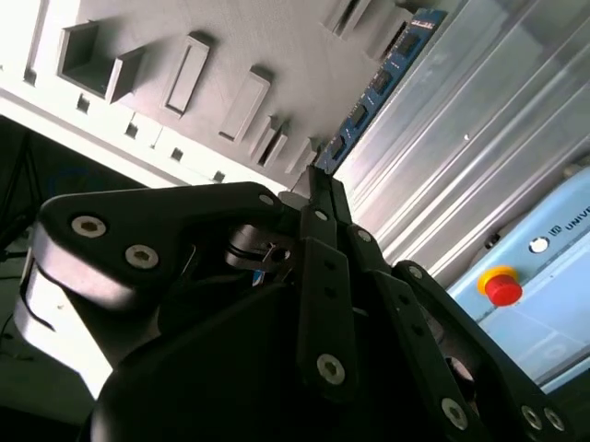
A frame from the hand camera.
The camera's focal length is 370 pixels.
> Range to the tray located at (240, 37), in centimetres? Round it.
That's 25 centimetres.
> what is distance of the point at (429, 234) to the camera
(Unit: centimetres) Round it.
36 centimetres, roughly.
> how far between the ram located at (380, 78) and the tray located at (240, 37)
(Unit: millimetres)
Straight line: 136 millimetres.
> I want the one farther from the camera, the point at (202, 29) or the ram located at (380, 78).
I think the point at (202, 29).
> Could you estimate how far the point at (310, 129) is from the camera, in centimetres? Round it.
Close to 29 centimetres.
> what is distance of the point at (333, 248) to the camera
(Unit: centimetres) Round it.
Close to 10 centimetres.
